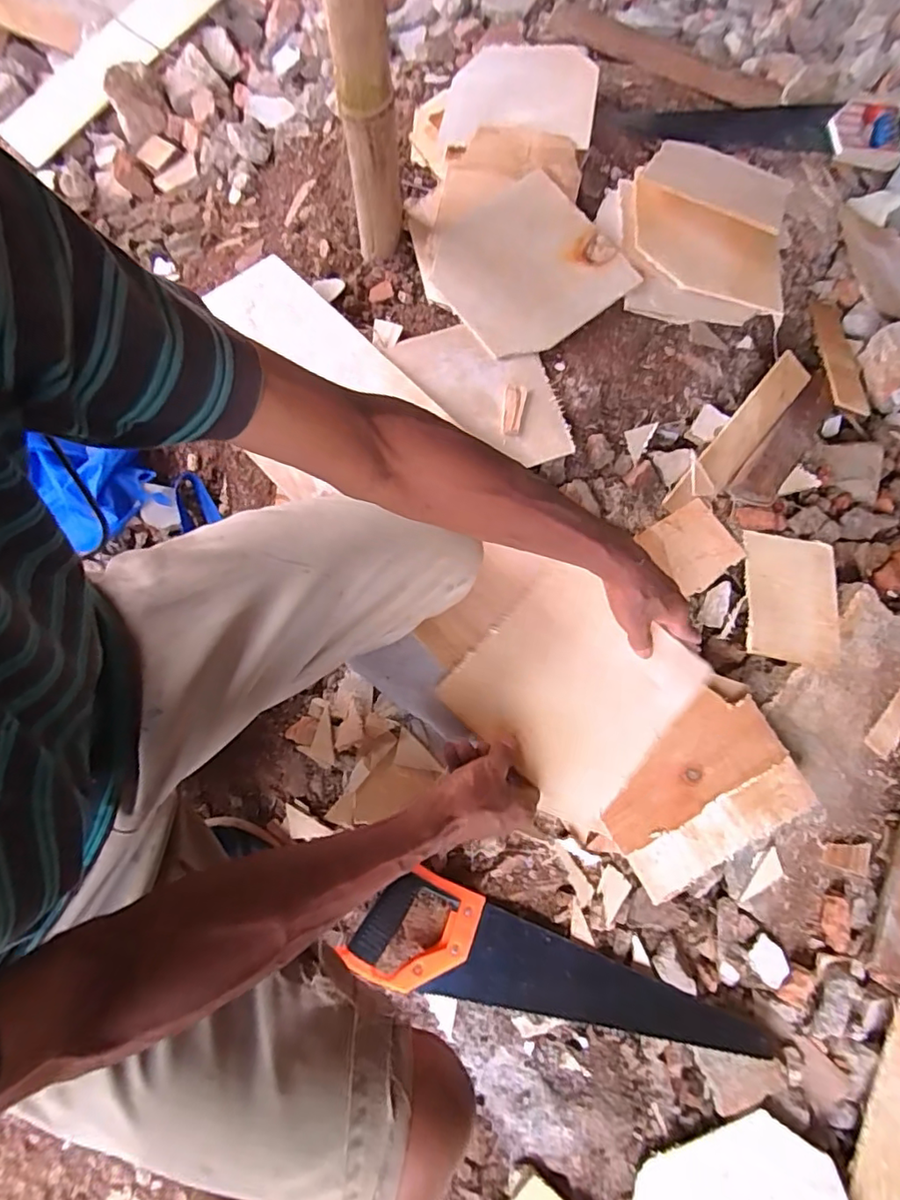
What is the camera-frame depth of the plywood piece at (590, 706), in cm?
56.0
